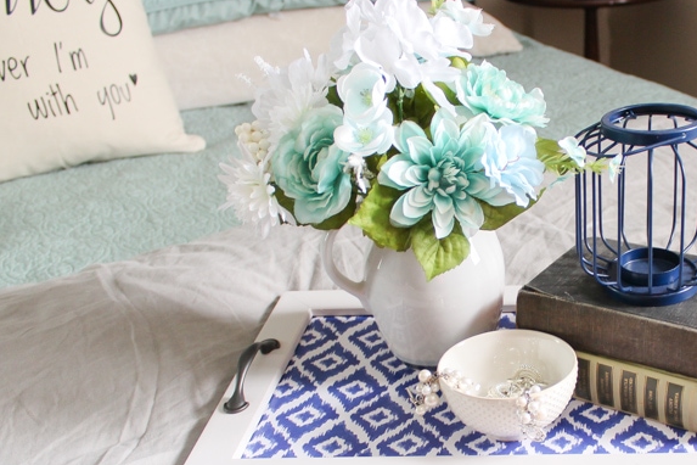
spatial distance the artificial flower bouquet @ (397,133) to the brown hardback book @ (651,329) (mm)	257
